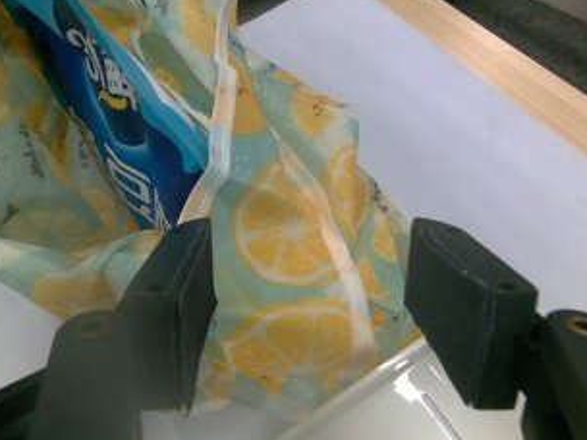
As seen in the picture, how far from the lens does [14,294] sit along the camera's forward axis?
0.351 meters

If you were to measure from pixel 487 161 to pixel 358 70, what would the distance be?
0.157m

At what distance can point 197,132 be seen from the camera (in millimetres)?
146

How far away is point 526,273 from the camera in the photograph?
12.19 inches

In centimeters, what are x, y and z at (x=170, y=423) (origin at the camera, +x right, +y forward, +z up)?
(-8.5, 28.6, -14.2)

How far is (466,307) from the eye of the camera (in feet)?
0.259

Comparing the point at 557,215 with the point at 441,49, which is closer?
the point at 557,215

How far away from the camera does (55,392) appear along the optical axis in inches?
2.03

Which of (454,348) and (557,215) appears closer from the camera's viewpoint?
(454,348)

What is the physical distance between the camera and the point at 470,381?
7.8cm

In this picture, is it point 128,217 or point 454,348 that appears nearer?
point 454,348

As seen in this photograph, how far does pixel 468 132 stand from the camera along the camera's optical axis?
0.376m

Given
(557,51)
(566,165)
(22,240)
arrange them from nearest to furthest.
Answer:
(22,240), (566,165), (557,51)

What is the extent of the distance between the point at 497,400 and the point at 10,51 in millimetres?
242

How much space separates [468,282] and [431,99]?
0.357m

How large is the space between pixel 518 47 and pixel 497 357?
148.9 centimetres

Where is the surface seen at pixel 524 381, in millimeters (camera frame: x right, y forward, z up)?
(39, 73, -27)

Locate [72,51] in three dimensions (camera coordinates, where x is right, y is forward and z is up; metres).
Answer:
(-0.097, 0.178, 0.074)

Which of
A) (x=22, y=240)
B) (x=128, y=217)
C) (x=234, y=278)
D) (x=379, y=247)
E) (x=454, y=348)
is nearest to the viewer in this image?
(x=454, y=348)

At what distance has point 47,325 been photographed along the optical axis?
13.10 inches

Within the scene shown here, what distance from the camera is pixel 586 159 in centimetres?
34.8

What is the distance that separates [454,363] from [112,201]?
0.201 meters

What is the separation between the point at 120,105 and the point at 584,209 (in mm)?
334
